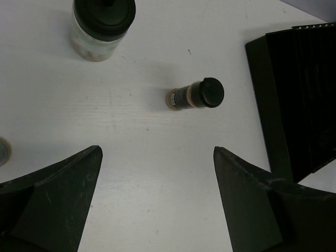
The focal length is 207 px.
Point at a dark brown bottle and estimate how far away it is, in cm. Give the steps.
Location: (197, 94)
Endpoints: (194, 82), (195, 107)
Size in pixels = √((195 - 194)² + (107 - 82)²) = 25 px
Actual size ≈ 3.5 cm
Depth = focal length · actual size / size in pixels = 207 · 3.5 / 25 = 29.0 cm
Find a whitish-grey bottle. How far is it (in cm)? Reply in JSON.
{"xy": [103, 27], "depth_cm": 21.5}
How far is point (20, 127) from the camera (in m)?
0.271
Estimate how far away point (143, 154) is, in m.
0.346
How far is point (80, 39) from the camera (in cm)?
24.7
